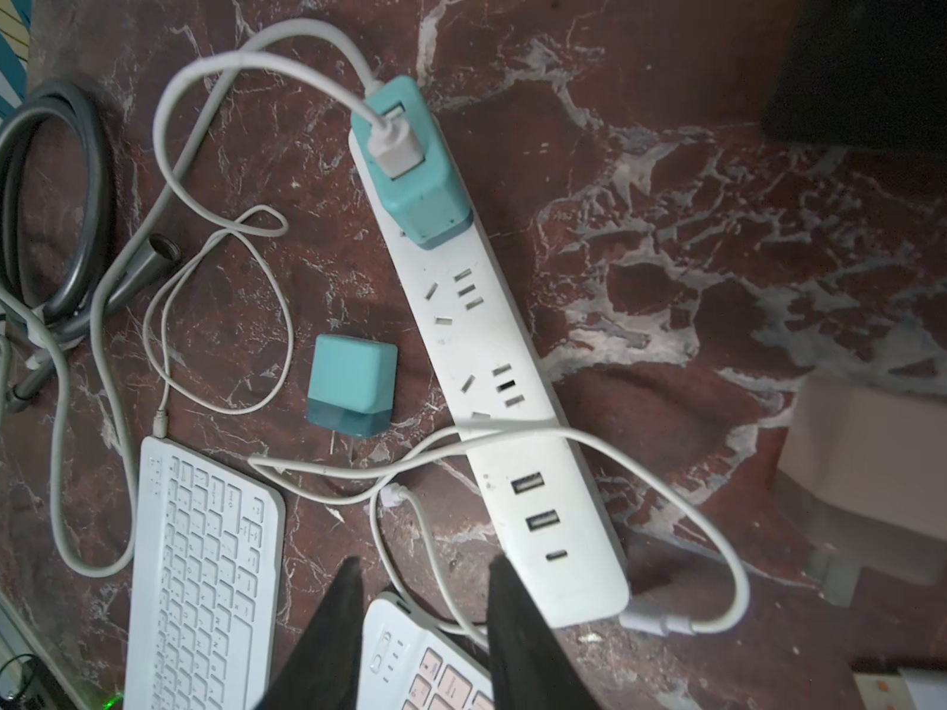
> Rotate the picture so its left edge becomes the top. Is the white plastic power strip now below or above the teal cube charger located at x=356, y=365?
below
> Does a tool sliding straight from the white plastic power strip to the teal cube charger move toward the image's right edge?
no
